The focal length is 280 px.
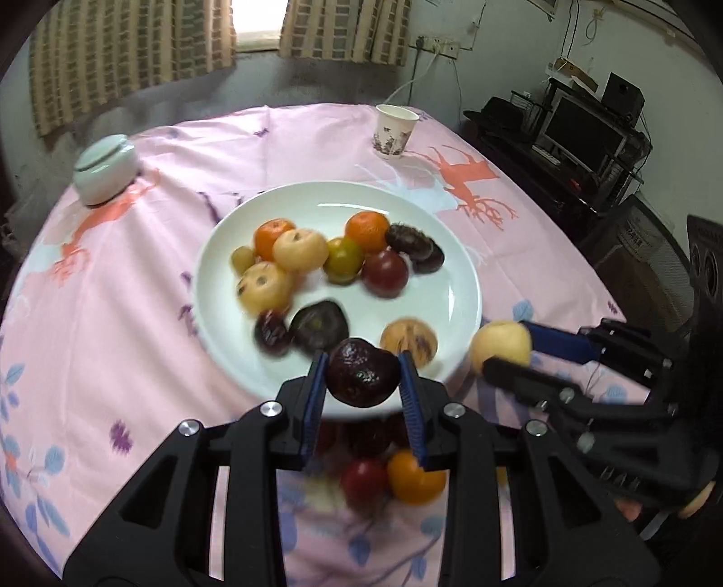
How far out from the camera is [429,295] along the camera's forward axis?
10.26 inches

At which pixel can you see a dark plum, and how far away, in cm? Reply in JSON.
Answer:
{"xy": [363, 378], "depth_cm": 10.7}

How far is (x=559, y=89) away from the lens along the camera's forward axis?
889mm

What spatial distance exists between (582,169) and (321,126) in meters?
1.286

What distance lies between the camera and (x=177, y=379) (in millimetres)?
176

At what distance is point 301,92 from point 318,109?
1.643 ft

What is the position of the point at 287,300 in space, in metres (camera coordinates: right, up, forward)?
(-0.058, -0.010, 0.211)

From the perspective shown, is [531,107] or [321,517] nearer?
[321,517]

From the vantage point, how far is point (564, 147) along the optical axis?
3.311 ft

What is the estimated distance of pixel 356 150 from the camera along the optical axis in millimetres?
434

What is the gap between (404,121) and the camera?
371 millimetres

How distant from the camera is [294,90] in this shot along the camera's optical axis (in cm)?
85.5

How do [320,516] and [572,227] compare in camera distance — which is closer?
[320,516]

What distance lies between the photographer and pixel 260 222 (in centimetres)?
27.2

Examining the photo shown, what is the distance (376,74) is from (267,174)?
2.924ft

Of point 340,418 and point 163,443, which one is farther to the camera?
point 340,418

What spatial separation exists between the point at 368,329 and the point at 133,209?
0.358m

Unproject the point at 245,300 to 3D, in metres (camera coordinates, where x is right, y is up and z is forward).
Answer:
(-0.088, -0.010, 0.199)
